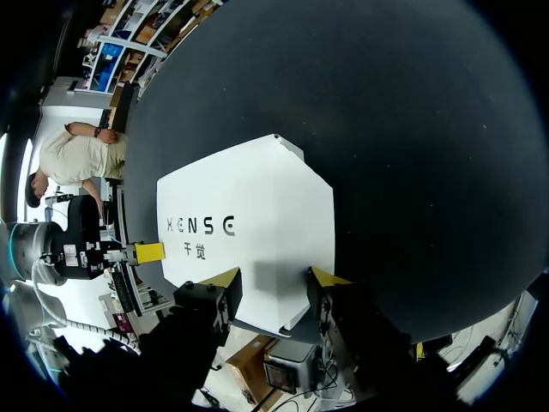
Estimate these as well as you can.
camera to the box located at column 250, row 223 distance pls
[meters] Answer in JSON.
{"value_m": 0.125}
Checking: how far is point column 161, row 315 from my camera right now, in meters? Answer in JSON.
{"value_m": 2.253}
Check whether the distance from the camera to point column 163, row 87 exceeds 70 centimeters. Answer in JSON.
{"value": false}
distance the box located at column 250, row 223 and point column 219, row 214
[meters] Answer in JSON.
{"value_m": 0.034}
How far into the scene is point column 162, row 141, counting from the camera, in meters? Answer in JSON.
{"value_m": 0.297}
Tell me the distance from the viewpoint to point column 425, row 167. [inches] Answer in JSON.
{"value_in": 3.7}
